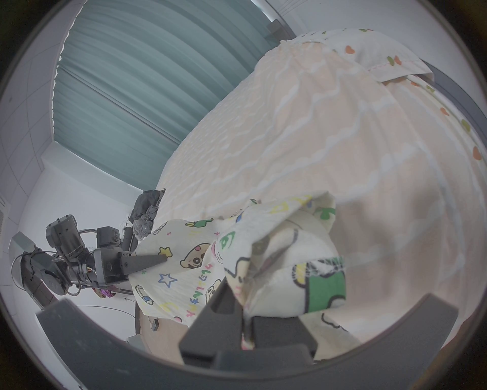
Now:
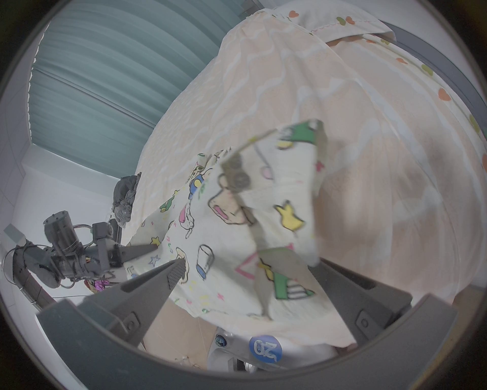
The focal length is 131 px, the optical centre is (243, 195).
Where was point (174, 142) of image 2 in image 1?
[209, 168]
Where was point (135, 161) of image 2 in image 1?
[158, 174]
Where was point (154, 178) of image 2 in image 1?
[183, 201]
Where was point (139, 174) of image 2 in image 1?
[163, 190]
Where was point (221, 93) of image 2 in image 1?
[268, 125]
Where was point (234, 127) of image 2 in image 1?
[297, 172]
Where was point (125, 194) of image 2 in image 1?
[147, 208]
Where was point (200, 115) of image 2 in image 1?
[243, 145]
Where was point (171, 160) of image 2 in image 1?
[207, 188]
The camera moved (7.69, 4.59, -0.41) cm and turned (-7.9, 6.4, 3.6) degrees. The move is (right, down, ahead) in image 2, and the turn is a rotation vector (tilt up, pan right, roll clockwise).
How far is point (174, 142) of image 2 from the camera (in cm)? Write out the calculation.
In image 1: (209, 168)
Lens distortion: too large to triangulate
Depth by eye: about 44.2 cm
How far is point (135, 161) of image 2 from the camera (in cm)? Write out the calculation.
In image 1: (158, 174)
Lens distortion: too large to triangulate
Depth by eye: about 182.4 cm
